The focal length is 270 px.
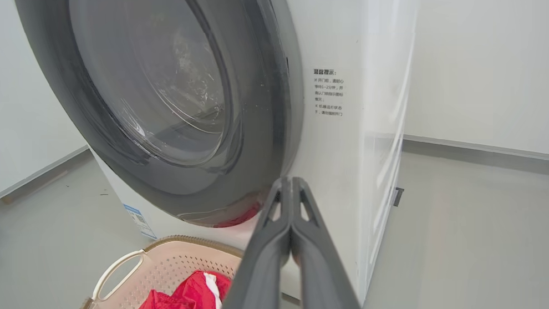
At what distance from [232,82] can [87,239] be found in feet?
2.828

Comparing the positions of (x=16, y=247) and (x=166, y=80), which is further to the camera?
(x=16, y=247)

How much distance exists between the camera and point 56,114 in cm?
126.0

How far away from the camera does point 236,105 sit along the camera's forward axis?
0.972ft

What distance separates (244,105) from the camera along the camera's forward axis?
0.287m

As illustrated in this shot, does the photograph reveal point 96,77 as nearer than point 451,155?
Yes

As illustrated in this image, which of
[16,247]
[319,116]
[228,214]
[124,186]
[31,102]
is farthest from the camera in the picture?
[31,102]

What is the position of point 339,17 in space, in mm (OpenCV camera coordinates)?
(55, -116, 242)

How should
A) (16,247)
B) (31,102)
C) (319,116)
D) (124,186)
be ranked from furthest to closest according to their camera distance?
(31,102)
(16,247)
(124,186)
(319,116)

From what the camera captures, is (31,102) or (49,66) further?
(31,102)

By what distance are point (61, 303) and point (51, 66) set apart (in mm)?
591

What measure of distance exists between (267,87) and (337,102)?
7.3 centimetres

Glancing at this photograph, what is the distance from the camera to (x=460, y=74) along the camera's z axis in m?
0.776

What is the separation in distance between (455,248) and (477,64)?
0.502 meters

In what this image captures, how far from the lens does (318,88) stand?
0.281 meters

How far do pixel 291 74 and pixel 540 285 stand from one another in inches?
26.93

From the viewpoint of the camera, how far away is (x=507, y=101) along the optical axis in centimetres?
74.9

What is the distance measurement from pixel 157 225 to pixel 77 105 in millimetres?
326

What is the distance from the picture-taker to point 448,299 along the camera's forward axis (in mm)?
518

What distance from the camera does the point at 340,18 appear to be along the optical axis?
24.2cm

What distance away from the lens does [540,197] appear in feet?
2.369

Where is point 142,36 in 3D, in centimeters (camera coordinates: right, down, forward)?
(-17.7, -15.7, 38.0)

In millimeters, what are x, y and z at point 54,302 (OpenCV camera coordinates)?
(-563, 374, 645)
